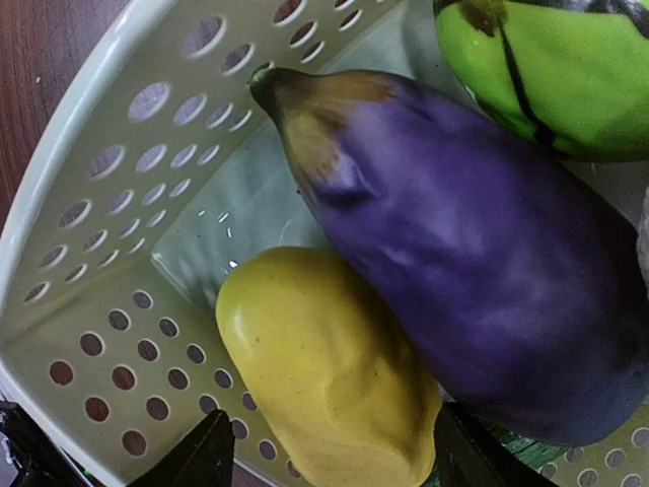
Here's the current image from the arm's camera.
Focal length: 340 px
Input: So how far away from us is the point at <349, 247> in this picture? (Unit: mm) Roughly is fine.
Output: 74
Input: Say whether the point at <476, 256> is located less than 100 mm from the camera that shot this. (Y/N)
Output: Y
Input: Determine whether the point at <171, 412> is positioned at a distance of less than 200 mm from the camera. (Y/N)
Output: Y
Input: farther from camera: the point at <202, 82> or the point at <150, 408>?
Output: point at <150, 408>
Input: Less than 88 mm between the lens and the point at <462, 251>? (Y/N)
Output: Y
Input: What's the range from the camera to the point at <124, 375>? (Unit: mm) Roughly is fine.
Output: 87
